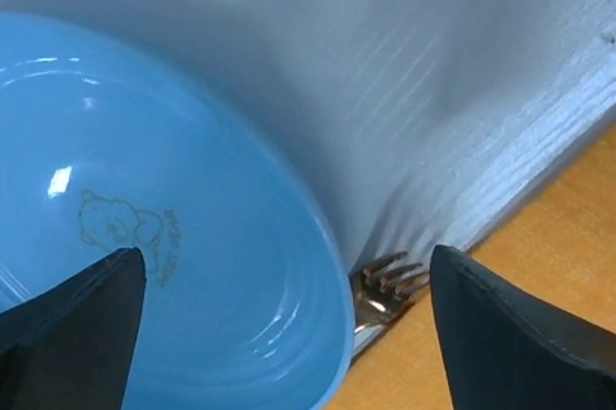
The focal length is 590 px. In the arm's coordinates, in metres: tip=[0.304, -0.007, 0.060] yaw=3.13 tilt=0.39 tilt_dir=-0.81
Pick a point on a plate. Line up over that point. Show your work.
Plate: pixel (27, 147)
Where the gripper would land: (310, 205)
Error right in the image ≈ -0.116 m
Error up in the image ≈ -0.011 m (measured in the arm's xy plane; from this camera angle, the point appears above the landing spot)
Image right, in the arm's axes = (cos(yaw), sin(yaw)) = (cos(3.13), sin(3.13)) = (-1.000, 0.012)
Image up, in the arm's axes = (-sin(yaw), cos(yaw)) = (-0.012, -1.000)
Move = error right × image right + error up × image up = -0.116 × (-1.000, 0.012) + (-0.011) × (-0.012, -1.000) = (0.116, 0.010) m
Target = tip + move = (0.304, -0.007) + (0.116, 0.010) = (0.420, 0.003) m
Length of the move = √(0.116² + 0.010²) = 0.116 m
Lined up to begin with (within 0.02 m)? 0.116 ≥ 0.02, so no
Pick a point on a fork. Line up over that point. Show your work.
Fork: pixel (385, 290)
Where the gripper would land: (310, 205)
Error right in the image ≈ 0.023 m
Error up in the image ≈ -0.048 m
Image right, in the arm's axes = (cos(yaw), sin(yaw)) = (cos(3.13), sin(3.13)) = (-1.000, 0.012)
Image up, in the arm's axes = (-sin(yaw), cos(yaw)) = (-0.012, -1.000)
Move = error right × image right + error up × image up = 0.023 × (-1.000, 0.012) + (-0.048) × (-0.012, -1.000) = (-0.022, 0.048) m
Target = tip + move = (0.304, -0.007) + (-0.022, 0.048) = (0.282, 0.041) m
Length of the move = √((-0.022)² + 0.048²) = 0.053 m
Lined up to begin with (within 0.02 m)? 0.053 ≥ 0.02, so no
